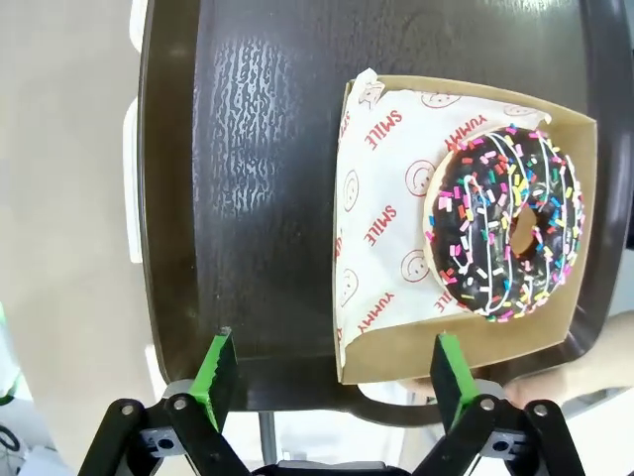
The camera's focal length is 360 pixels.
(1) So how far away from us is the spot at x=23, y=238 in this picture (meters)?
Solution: 0.337 meters.
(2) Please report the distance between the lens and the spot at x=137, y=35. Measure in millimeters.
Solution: 285 millimeters.
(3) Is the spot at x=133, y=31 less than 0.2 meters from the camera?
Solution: Nope.
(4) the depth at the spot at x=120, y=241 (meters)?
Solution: 0.357 meters.
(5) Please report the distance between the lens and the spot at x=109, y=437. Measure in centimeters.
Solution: 7.7 centimeters.
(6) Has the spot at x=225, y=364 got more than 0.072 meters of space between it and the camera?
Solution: Yep.
